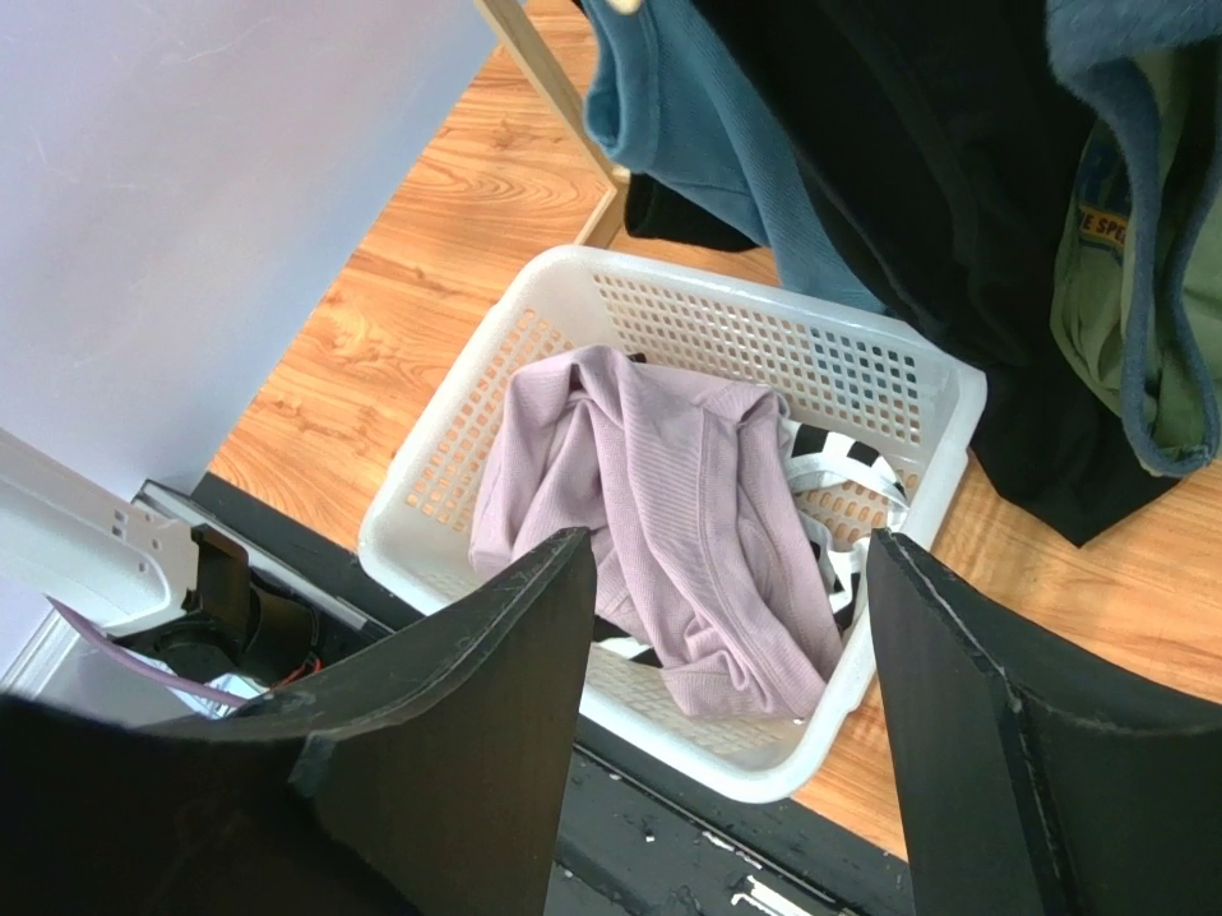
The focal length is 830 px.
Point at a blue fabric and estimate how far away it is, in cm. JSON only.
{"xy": [683, 125], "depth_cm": 37.3}
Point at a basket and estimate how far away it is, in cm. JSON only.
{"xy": [870, 380], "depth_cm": 50.2}
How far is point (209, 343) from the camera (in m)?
0.81
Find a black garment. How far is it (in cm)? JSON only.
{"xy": [926, 112], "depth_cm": 26.4}
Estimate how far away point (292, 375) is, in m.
0.81
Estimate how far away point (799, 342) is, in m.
0.51
